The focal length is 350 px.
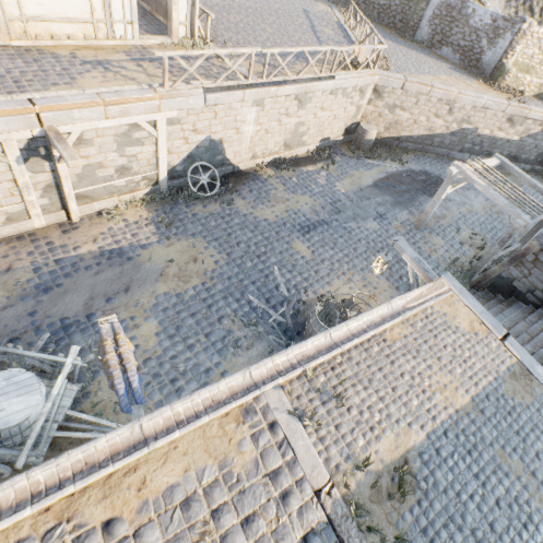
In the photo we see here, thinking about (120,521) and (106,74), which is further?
(106,74)

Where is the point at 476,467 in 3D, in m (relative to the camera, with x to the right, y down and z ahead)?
(3.00, 2.83, 5.06)

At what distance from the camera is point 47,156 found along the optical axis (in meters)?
9.12

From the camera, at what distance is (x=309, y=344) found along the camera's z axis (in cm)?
571

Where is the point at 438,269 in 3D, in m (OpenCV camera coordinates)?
(6.20, -0.10, 12.43)

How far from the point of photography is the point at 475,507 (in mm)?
4729

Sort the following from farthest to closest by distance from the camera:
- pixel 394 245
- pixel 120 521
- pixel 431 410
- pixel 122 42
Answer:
pixel 122 42 → pixel 394 245 → pixel 431 410 → pixel 120 521

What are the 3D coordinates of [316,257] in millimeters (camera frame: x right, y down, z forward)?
(1543, -504, 11637)

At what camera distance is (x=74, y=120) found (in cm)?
875

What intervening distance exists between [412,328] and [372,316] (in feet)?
2.74

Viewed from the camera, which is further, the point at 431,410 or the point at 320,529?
the point at 431,410

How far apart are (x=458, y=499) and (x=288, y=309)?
19.9ft

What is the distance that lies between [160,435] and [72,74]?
382 inches

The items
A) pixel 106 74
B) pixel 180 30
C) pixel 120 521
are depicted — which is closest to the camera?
pixel 120 521

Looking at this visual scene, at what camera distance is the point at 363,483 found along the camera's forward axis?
15.4 feet

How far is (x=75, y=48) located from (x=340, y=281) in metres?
10.7

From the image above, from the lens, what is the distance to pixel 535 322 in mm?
9582

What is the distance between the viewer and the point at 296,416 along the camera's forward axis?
16.2 ft

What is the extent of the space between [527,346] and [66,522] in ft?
31.9

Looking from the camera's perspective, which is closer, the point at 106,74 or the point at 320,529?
the point at 320,529

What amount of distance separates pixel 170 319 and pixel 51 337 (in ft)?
8.30

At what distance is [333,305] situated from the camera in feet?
30.4

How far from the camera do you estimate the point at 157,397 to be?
26.6 feet
